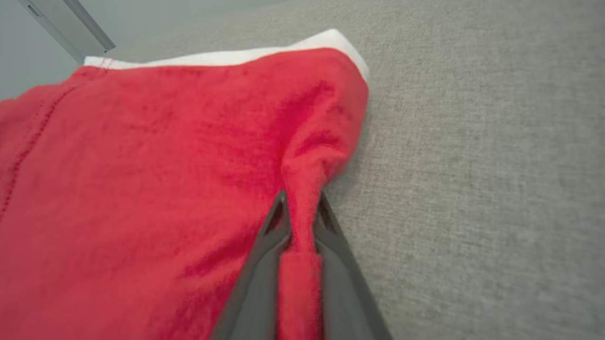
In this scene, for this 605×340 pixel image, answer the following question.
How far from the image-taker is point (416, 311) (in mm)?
77

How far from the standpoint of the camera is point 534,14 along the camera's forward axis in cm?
14.4

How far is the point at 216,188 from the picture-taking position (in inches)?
4.03

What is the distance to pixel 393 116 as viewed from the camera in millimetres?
124

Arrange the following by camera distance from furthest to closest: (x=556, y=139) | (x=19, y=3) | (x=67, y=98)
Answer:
1. (x=19, y=3)
2. (x=67, y=98)
3. (x=556, y=139)

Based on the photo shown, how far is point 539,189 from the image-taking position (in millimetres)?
87

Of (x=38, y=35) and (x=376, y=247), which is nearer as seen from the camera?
(x=376, y=247)

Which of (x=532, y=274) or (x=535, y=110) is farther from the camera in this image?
(x=535, y=110)

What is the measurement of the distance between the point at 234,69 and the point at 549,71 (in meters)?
0.141

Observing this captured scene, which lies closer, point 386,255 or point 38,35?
point 386,255

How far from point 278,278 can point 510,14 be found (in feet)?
0.626

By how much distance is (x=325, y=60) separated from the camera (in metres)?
0.103

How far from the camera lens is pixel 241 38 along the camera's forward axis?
0.798 ft

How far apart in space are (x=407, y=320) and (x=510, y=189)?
0.057 meters

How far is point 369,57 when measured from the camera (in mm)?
158

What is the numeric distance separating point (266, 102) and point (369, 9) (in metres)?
0.153

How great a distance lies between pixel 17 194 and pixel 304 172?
124mm

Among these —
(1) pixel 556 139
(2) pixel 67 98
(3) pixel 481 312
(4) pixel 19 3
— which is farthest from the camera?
(4) pixel 19 3

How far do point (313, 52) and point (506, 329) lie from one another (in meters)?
0.112

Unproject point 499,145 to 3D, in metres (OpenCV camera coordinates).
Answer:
(0.075, -0.009, 0.100)

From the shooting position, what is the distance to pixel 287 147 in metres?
0.100

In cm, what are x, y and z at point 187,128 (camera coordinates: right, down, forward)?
(-5.2, -1.9, 11.4)

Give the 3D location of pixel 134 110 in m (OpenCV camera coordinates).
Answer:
(-0.079, -0.028, 0.117)
